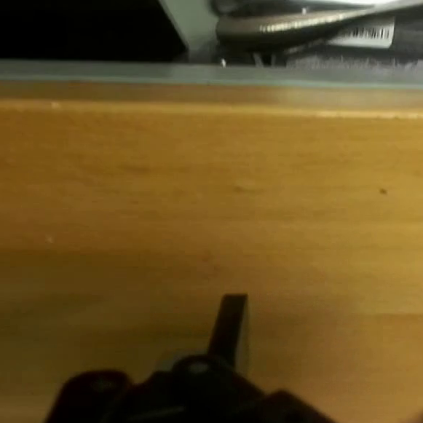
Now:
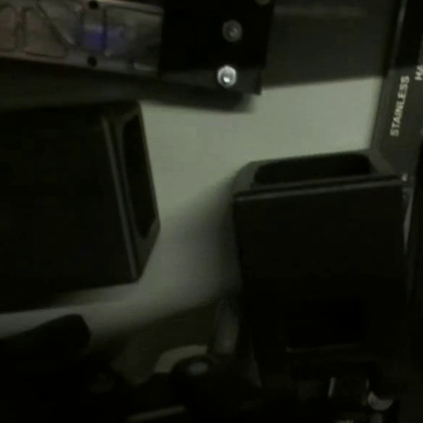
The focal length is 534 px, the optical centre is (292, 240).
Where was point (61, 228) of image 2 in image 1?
out of view
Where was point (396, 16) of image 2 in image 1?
out of view
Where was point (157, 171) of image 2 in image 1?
out of view
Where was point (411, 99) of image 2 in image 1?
out of view
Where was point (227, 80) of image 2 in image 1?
out of view
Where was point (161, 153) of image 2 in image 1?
out of view
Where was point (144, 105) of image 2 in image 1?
out of view
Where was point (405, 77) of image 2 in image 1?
out of view
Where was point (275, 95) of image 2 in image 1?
out of view
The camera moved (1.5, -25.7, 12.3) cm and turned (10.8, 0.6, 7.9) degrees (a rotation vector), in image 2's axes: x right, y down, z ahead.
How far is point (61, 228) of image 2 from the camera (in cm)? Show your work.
Match in image 1: out of view, so can't triangulate
Estimated depth: about 13.7 cm
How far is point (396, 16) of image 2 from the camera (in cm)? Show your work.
Match in image 1: out of view, so can't triangulate
Estimated depth: about 16.8 cm
